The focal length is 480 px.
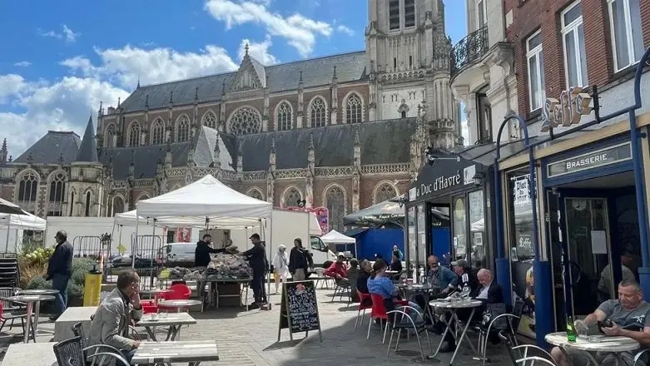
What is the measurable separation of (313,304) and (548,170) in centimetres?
408

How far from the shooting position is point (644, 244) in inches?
191

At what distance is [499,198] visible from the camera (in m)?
7.84

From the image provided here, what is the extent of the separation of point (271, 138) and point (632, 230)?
38.0 m

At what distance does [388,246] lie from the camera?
28.0 meters

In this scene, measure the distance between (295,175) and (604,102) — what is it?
3185cm

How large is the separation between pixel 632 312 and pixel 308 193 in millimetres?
33872

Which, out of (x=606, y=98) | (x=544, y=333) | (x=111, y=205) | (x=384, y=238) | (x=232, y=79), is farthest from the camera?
(x=232, y=79)

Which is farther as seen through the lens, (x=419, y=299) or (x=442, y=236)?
(x=442, y=236)

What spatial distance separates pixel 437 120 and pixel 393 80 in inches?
257

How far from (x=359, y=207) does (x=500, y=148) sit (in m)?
28.6

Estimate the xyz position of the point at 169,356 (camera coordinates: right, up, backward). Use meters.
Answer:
(-1.14, -1.27, -3.51)

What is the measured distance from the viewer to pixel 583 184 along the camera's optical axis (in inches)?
268

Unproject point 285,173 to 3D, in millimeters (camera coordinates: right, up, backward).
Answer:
(-3230, 790, -39500)

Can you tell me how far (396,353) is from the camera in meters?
6.65

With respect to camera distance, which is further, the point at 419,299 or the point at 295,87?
the point at 295,87

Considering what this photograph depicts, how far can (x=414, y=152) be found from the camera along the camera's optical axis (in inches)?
1407

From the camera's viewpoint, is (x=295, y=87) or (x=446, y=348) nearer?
(x=446, y=348)

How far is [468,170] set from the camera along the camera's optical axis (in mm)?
8930

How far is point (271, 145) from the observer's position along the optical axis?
140 ft

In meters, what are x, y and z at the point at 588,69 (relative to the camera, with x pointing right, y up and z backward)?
(4.61, 1.99, -8.36)

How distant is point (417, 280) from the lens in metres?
11.3

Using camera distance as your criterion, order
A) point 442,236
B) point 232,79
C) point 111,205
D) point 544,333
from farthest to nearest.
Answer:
point 232,79
point 111,205
point 442,236
point 544,333
